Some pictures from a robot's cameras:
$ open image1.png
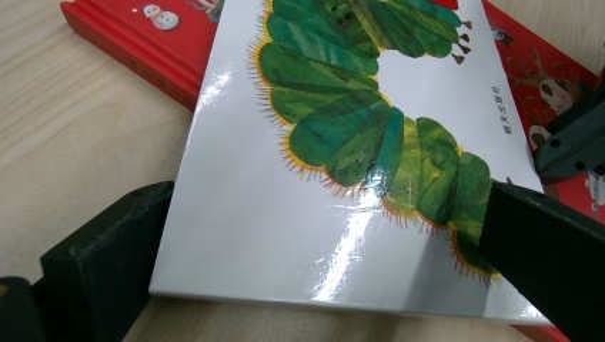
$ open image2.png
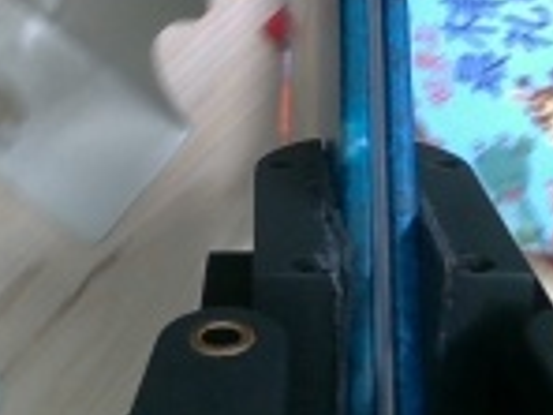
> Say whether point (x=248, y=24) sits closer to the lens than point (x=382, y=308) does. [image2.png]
Nope
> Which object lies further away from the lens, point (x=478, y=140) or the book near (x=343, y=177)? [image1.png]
Point (x=478, y=140)
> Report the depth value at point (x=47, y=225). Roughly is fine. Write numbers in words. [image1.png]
Nine centimetres
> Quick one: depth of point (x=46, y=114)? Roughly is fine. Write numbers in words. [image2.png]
Forty-four centimetres
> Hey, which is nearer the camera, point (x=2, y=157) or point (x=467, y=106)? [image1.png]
Point (x=2, y=157)
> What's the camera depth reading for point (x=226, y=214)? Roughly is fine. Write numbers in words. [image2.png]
Forty-four centimetres
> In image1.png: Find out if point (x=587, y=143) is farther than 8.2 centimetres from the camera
Yep
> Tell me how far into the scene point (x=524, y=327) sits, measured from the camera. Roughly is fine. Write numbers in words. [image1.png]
Ten centimetres
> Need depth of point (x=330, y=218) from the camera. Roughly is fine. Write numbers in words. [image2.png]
Nine centimetres
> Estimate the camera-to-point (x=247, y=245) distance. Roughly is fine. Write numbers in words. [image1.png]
Seven centimetres
